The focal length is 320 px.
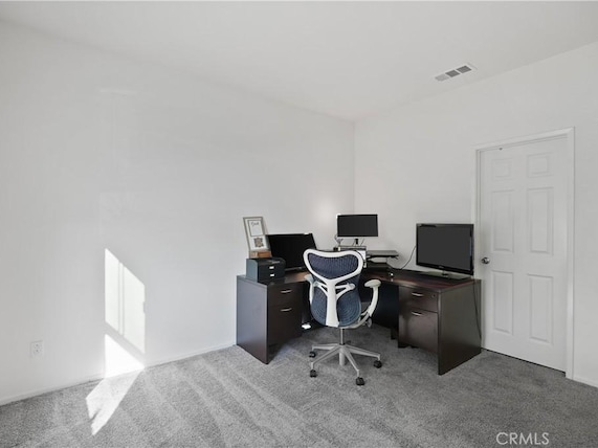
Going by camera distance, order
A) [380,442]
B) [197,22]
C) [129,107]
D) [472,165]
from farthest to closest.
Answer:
[472,165]
[129,107]
[197,22]
[380,442]

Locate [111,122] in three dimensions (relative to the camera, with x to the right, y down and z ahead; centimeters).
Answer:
(-166, -89, 282)

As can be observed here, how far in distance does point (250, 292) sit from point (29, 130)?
2291mm

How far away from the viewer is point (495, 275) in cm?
342

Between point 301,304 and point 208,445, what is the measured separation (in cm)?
158

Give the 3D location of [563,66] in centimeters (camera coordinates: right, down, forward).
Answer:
(235, -140, 290)

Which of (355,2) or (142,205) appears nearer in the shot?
(355,2)

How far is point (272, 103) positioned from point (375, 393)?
3283 millimetres

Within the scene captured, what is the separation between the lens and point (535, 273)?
10.3ft

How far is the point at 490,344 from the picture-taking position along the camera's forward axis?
11.2 ft

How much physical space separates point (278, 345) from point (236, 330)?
494mm

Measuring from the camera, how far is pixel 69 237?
2614 mm

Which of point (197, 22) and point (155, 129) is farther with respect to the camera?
point (155, 129)

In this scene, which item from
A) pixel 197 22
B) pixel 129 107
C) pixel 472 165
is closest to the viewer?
pixel 197 22

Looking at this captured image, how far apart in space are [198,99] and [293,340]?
2.81 metres

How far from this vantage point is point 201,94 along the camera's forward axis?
133 inches

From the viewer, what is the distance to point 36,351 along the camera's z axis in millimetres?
2469

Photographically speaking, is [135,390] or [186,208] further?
[186,208]

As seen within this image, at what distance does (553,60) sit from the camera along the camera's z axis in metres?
2.95

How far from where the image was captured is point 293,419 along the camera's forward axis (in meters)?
2.21

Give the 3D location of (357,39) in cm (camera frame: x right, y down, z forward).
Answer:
(48, -151, 265)

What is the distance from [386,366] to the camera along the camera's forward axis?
3011 mm

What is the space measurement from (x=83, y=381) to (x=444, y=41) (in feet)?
13.5
